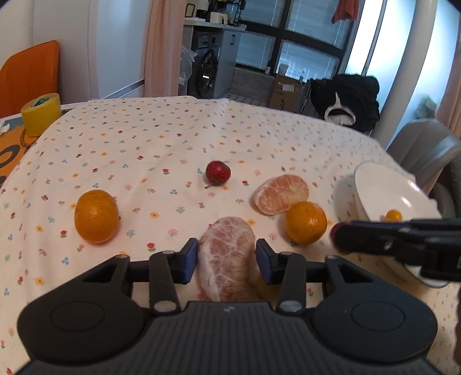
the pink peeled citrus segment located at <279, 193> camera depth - 20.9 cm.
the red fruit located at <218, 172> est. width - 2.5 cm.
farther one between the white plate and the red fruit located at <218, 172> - The white plate.
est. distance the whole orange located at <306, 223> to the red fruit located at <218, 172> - 9.7 cm.
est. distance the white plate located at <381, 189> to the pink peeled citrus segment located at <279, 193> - 18.1 cm.
